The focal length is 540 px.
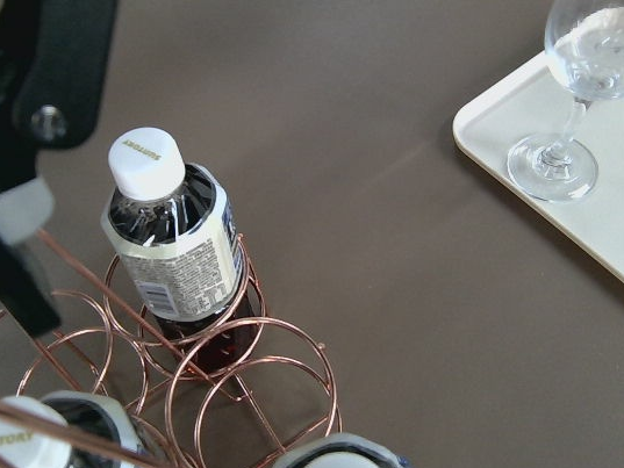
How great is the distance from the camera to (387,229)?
0.436 meters

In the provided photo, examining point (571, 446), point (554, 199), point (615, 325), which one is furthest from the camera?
point (554, 199)

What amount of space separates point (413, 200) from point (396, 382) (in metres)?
0.150

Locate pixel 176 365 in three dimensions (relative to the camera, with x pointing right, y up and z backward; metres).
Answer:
(-0.101, -0.097, -0.398)

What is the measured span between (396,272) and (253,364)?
0.421ft

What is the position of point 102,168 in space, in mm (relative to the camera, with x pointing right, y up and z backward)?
(-199, 62, -504)

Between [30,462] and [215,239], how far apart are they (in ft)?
0.399

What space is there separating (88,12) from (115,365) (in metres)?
0.352

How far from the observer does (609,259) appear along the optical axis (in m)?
0.402

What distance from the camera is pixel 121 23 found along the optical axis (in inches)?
23.88

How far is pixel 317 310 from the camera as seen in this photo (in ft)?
1.343

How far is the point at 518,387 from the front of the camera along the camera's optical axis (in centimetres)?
36.7

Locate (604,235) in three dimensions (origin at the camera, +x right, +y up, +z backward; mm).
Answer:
(221, -1, -412)

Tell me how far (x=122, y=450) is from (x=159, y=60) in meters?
0.469

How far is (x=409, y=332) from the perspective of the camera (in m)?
0.393

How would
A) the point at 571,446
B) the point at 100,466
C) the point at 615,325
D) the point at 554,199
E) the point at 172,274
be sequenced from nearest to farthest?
1. the point at 100,466
2. the point at 172,274
3. the point at 571,446
4. the point at 615,325
5. the point at 554,199

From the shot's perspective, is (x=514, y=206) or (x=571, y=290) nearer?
(x=571, y=290)

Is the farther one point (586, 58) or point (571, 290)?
point (571, 290)

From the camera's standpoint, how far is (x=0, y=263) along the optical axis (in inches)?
5.21

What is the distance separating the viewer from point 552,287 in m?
0.398

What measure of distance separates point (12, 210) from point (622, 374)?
1.238 ft

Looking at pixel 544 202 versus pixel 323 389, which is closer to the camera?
pixel 323 389

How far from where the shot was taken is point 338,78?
1.721 feet
